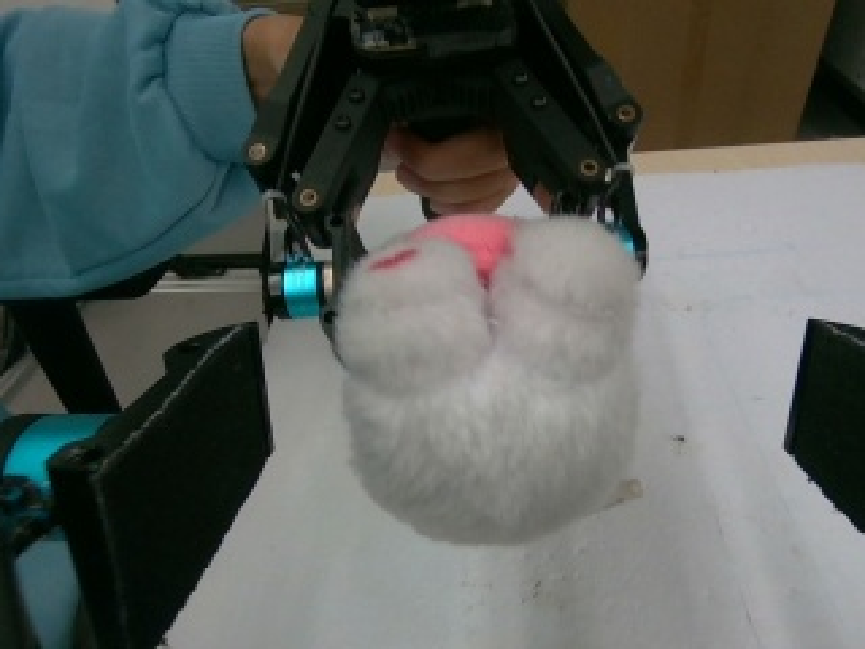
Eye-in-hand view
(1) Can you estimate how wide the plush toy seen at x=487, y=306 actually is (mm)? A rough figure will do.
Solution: 41 mm
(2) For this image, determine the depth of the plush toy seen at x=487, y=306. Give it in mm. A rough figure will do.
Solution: 79 mm
